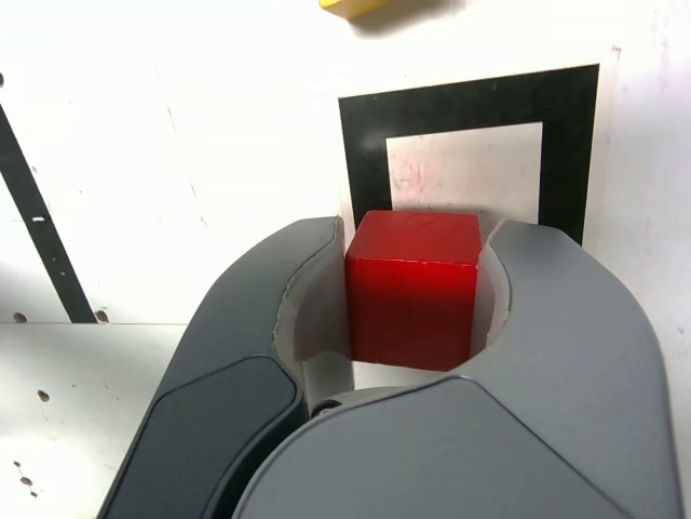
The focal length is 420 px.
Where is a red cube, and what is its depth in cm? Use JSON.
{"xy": [428, 280], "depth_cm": 11.9}
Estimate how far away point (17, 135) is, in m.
0.214
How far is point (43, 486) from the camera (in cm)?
35.3
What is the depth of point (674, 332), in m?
0.186
